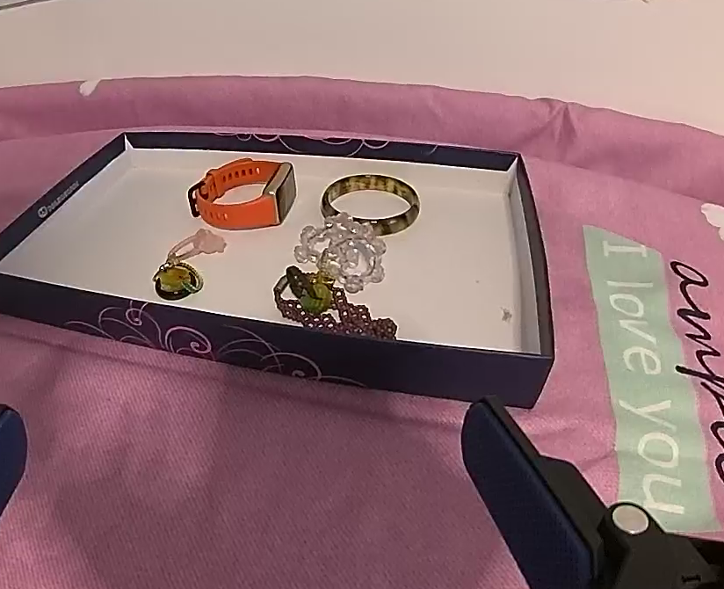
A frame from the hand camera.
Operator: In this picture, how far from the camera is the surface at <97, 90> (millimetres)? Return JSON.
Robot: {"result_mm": 452}
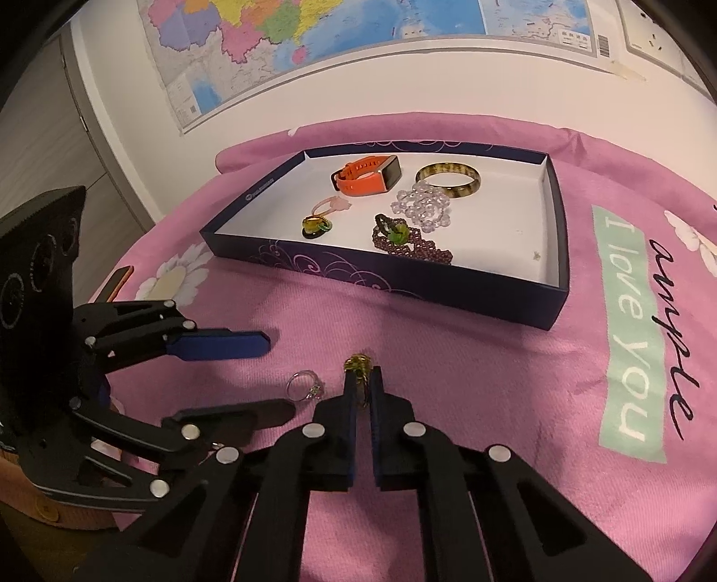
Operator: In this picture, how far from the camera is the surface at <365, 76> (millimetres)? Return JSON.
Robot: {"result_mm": 283}
